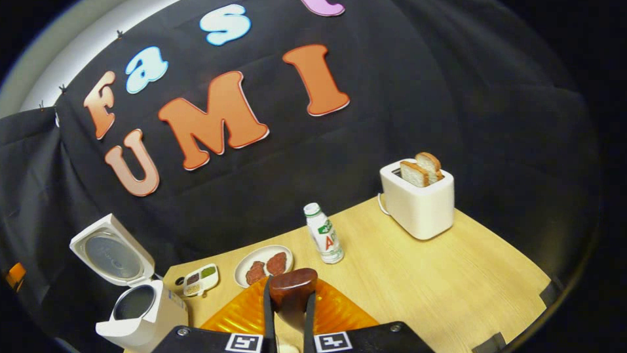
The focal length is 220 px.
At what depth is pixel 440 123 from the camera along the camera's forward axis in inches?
30.71

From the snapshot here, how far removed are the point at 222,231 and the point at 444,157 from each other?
108.2 centimetres

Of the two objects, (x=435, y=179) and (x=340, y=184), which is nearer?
(x=435, y=179)

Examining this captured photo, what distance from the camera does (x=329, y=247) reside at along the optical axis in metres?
0.49

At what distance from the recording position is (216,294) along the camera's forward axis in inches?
19.98

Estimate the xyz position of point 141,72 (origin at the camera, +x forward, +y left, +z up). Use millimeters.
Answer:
(543, 694, 515)

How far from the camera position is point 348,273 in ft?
1.49

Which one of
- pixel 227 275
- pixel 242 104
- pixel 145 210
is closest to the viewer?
pixel 227 275

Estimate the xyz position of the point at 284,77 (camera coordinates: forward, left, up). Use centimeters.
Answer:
(66.1, 9.4, 39.8)

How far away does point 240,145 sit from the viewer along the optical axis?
2.363 ft

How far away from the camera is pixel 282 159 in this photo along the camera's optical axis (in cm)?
75.9

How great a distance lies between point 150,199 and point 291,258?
0.72m

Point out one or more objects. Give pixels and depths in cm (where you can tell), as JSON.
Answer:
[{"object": "plate", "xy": [263, 265], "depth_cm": 59.9}, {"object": "small sectioned tray", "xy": [201, 279], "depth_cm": 58.3}, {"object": "white toaster", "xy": [417, 202], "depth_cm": 41.2}, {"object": "wooden spoon", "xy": [292, 285], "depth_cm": 9.6}, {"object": "open cooker", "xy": [137, 314]}, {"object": "small bottle", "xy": [323, 232], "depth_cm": 48.3}]

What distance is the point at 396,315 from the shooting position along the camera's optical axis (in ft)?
0.93

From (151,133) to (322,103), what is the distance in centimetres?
69.3

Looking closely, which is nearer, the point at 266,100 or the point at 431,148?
the point at 266,100

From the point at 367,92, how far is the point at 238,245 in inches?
36.01

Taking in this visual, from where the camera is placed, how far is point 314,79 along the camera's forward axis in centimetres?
67.7
